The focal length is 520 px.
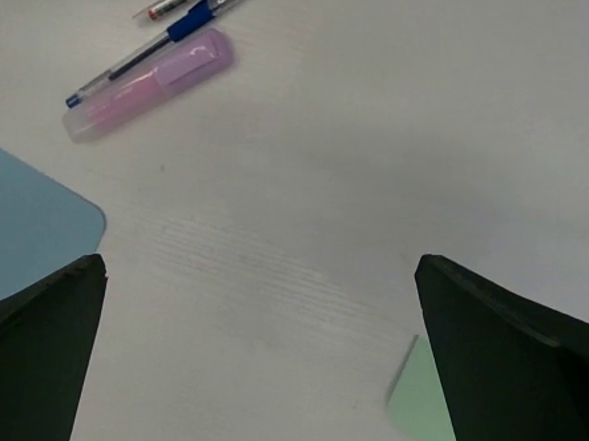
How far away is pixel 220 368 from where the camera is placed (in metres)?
0.342

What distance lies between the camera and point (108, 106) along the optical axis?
32.5 cm

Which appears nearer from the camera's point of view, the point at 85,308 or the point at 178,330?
the point at 85,308

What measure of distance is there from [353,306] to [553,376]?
0.235 meters

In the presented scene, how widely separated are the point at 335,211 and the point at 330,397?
11.6cm

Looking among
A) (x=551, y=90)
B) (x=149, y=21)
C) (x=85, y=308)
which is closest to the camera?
(x=85, y=308)

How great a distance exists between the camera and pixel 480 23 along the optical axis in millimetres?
277

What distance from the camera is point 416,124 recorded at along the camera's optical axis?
292 millimetres

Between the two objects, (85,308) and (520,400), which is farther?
(85,308)

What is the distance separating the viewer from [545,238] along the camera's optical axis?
11.34 inches

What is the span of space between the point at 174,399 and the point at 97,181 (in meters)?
0.154

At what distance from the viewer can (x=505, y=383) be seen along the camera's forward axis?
100 millimetres

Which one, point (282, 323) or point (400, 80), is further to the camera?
point (282, 323)

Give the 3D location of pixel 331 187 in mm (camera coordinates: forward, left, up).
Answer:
(308, -21, 19)

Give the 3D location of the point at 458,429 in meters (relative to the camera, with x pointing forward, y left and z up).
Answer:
(0.126, -0.038, -0.048)

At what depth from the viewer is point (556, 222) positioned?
0.938ft

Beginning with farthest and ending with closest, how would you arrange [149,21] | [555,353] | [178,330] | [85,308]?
[178,330]
[149,21]
[85,308]
[555,353]

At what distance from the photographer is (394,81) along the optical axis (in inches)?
11.46

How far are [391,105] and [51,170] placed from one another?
8.94 inches

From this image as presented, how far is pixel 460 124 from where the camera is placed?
28.8 centimetres

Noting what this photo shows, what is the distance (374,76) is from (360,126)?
0.029 m

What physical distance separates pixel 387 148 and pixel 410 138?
0.013 m

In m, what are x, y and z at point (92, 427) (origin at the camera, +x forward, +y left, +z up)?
(0.371, 0.144, -0.147)
